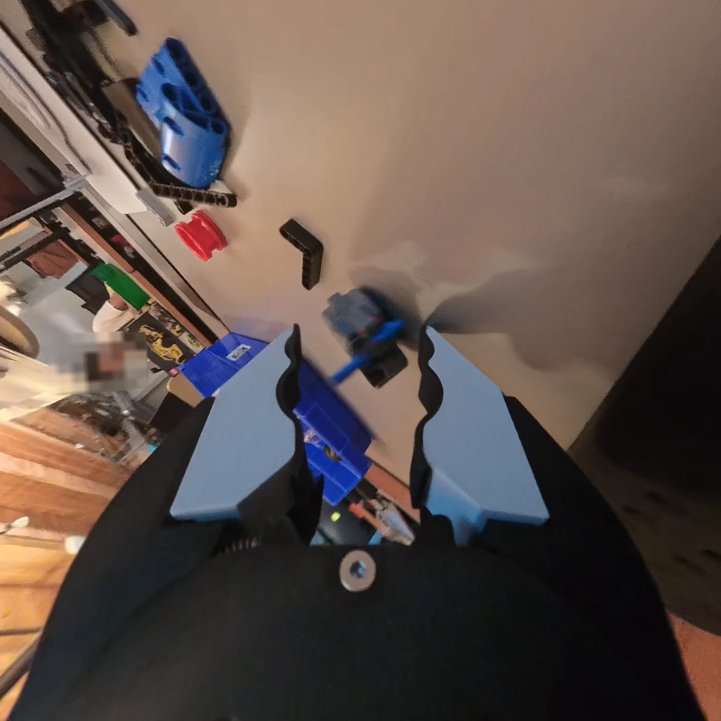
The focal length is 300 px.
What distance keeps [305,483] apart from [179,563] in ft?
0.10

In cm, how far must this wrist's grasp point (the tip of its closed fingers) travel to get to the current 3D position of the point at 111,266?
216.2

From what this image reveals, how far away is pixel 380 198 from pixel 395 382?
14.4 centimetres

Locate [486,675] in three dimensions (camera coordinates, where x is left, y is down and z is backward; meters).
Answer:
(-0.016, 0.041, -0.039)

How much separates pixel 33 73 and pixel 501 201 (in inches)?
13.57

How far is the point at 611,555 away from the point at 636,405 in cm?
5.4

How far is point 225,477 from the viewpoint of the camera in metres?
0.07

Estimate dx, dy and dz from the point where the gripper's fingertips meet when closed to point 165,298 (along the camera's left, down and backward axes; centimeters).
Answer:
(102.3, -30.9, -143.7)

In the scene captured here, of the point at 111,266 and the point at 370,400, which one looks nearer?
the point at 370,400

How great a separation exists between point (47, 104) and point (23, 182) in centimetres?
113.2

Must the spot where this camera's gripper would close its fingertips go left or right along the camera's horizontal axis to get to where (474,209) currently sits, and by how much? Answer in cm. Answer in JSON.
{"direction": "right", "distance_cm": 3.4}

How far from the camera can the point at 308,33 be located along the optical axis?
83mm

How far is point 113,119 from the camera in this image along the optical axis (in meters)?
0.18

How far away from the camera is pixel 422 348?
0.13 meters

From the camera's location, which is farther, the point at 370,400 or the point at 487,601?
the point at 370,400

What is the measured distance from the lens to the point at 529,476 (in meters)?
0.07

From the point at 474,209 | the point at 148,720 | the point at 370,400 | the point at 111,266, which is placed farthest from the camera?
the point at 111,266

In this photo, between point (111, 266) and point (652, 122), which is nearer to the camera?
point (652, 122)

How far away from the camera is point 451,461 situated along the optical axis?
0.07 m

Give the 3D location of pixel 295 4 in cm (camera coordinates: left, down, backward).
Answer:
(1.7, -9.4, -8.0)

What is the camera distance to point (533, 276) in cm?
9.4

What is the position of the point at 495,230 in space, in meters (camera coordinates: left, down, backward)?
(-0.041, -0.039, -0.091)

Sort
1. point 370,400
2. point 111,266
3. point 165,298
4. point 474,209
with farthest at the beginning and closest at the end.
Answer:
point 111,266 > point 165,298 > point 370,400 > point 474,209

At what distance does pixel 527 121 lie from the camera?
0.07 m

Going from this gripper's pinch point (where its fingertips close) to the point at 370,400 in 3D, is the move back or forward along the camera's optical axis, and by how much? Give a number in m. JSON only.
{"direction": "forward", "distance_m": 0.157}

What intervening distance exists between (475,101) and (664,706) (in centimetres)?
11.1

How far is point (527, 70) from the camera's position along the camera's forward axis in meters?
0.06
